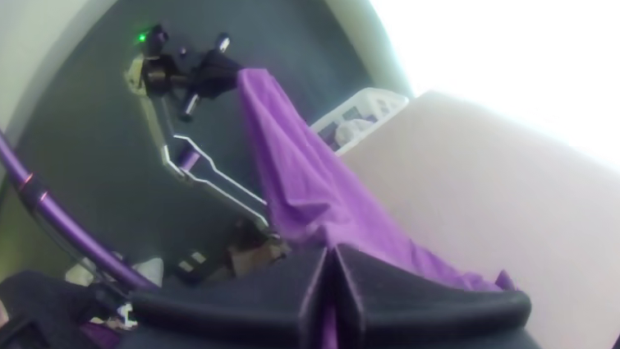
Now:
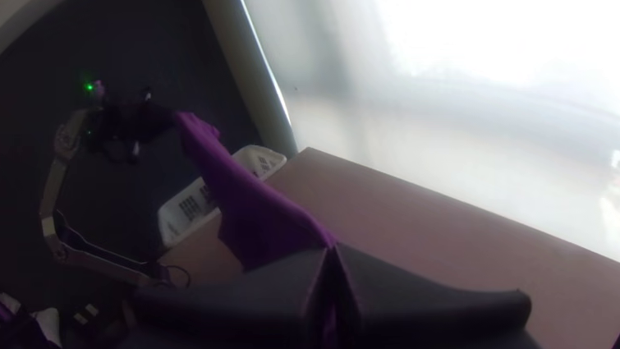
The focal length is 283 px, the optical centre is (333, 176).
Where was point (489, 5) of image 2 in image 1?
out of view
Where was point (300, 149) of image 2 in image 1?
[418, 92]
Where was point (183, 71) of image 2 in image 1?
[286, 21]
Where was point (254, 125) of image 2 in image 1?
[365, 68]
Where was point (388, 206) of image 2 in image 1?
[515, 146]
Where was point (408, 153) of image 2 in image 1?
[530, 94]
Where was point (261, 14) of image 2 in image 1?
out of view
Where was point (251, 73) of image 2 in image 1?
[359, 17]
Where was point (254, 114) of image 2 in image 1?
[365, 58]
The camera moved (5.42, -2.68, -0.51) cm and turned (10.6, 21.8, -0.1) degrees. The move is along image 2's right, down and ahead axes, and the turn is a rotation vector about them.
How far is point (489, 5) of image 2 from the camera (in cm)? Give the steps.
In image 1: out of view, so can't triangulate
Depth by eye ≈ 44.0 cm
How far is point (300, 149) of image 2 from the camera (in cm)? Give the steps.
In image 1: (418, 92)
Lens distortion: too large to triangulate
Depth by eye ≈ 151.1 cm
